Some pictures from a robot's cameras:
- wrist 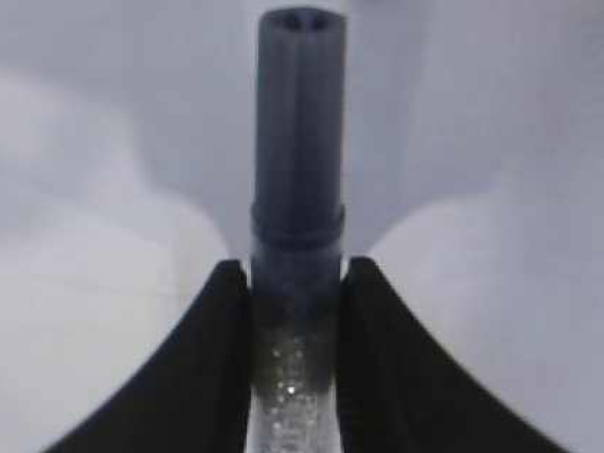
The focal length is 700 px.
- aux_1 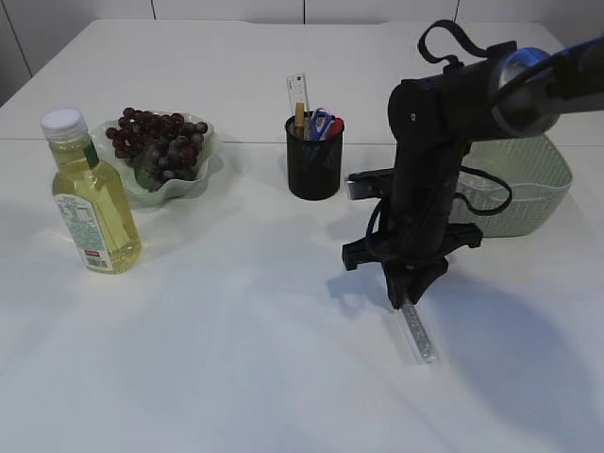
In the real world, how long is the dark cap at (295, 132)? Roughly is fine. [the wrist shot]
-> 0.03 metres
